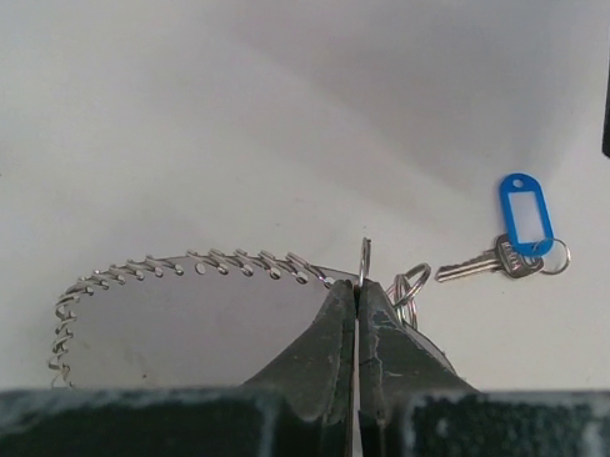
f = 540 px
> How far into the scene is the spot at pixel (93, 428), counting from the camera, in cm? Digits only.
3.4
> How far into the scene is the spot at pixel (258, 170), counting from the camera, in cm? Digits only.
30.4
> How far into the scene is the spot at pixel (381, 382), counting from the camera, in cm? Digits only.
7.9
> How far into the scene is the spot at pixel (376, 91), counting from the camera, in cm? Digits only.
31.6
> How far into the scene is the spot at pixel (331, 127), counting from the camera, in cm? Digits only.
30.9
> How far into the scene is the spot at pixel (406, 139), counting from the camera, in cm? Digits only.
29.9
